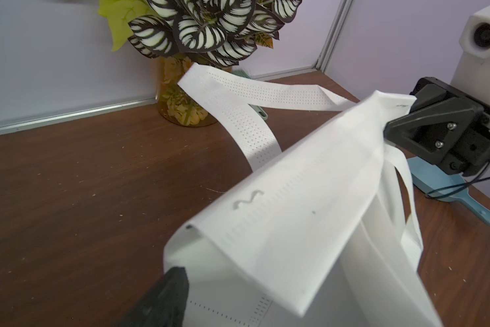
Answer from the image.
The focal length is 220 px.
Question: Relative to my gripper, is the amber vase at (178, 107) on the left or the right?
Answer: Left, as far as I can tell.

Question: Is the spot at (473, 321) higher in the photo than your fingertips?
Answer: No.

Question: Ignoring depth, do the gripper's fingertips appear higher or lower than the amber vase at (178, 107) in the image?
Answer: The gripper's fingertips are lower in the image.

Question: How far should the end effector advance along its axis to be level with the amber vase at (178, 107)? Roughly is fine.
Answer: Roughly 0.35 meters.

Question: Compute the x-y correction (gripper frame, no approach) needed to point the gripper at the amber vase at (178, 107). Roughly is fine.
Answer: Shift 0.18 meters to the left and 0.04 meters down.

